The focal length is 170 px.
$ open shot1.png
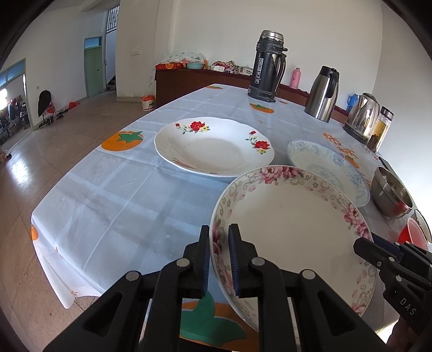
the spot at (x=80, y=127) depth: 2.074 meters
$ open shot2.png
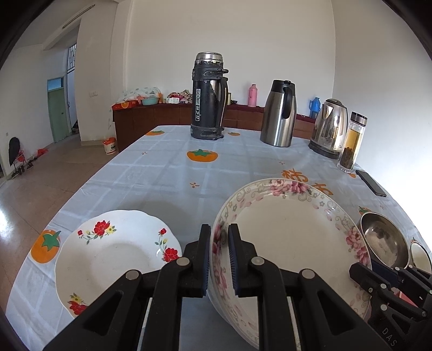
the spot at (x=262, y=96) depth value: 2.232 meters
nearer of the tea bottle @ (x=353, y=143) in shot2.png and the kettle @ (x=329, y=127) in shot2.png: the tea bottle
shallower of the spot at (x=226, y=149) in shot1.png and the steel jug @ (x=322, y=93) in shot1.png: the spot at (x=226, y=149) in shot1.png
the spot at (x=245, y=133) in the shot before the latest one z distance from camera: 0.282 meters
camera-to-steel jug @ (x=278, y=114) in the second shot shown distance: 0.528 meters
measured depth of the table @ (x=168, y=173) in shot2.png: 0.370 meters
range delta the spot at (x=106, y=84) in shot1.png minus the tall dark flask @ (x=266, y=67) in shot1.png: 3.516 meters
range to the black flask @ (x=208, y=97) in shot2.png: 0.513 meters
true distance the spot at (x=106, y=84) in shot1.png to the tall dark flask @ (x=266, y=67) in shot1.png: 6.249 meters
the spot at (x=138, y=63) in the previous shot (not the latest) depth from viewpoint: 2.412 meters
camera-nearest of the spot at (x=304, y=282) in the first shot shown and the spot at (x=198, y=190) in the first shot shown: the spot at (x=304, y=282) in the first shot shown
